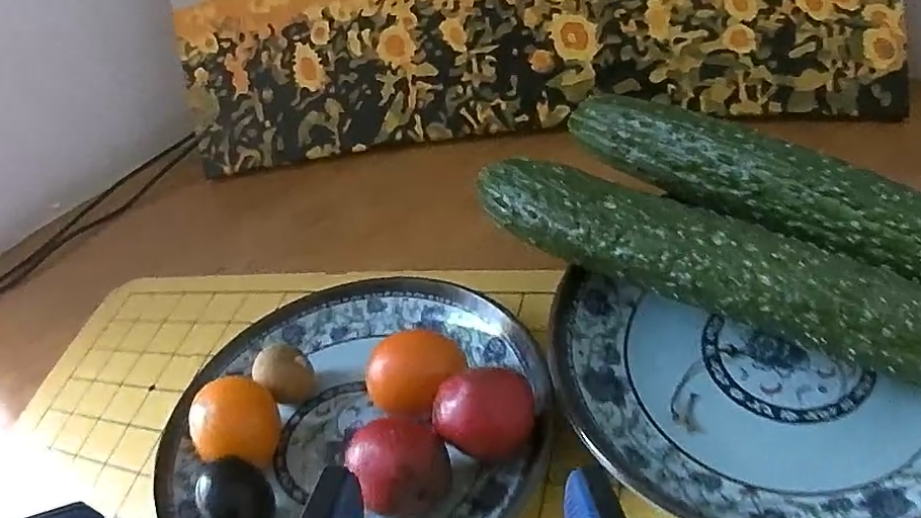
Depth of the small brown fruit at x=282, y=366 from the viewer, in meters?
I'd say 0.22 meters.
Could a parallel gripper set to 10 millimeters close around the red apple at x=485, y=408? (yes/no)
No
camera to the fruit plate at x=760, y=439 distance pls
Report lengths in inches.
The depth is 7 inches.
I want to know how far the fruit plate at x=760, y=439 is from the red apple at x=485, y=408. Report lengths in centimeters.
Close to 9 centimeters.
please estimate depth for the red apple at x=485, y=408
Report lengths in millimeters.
The camera is 180 millimeters from the red apple at x=485, y=408.
